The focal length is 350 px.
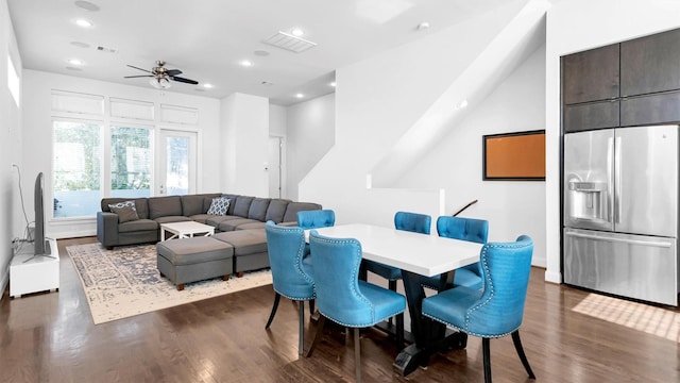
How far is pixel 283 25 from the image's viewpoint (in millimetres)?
4633

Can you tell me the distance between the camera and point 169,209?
7281 mm

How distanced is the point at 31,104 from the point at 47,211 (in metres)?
2.01

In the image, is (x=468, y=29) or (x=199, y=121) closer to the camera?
(x=468, y=29)

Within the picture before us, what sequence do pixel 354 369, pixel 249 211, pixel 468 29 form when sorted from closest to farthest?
pixel 354 369 → pixel 468 29 → pixel 249 211

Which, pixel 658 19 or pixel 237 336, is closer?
pixel 237 336

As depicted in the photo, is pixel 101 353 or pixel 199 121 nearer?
pixel 101 353

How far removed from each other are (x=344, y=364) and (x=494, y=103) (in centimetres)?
469

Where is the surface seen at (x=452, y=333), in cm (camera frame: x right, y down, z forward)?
(82, 103, 258)

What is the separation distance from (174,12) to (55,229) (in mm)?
5379

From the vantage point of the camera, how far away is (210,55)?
5824 mm

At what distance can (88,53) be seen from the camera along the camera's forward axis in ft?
18.7

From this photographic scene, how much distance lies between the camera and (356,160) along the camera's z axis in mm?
6059

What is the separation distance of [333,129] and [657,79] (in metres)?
5.95

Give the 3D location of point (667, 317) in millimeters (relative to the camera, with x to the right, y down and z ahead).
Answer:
(2937, 1128, 3174)

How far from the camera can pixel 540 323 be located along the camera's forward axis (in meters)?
3.04

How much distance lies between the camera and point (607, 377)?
2234 millimetres

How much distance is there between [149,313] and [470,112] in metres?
5.25

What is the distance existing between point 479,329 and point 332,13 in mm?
3820

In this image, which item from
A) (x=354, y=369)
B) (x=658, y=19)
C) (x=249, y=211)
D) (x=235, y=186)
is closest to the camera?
(x=354, y=369)

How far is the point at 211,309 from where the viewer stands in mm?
3359

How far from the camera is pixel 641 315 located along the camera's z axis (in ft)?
10.6

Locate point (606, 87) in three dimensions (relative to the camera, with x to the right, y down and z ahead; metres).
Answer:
(2.84, -1.11, 3.79)
